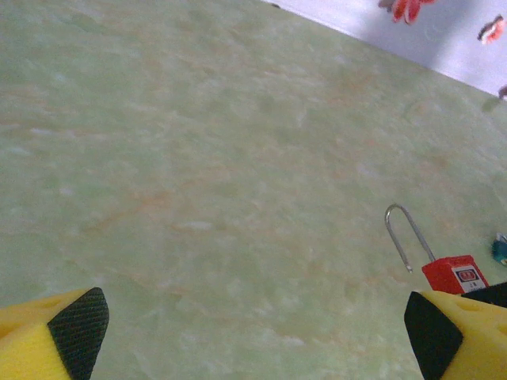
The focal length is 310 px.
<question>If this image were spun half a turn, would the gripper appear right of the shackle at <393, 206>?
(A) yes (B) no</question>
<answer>(A)</answer>
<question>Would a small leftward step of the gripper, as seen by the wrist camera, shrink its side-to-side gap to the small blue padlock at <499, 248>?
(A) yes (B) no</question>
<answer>(B)</answer>
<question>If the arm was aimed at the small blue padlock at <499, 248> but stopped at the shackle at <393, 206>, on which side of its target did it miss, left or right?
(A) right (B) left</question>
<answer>(B)</answer>
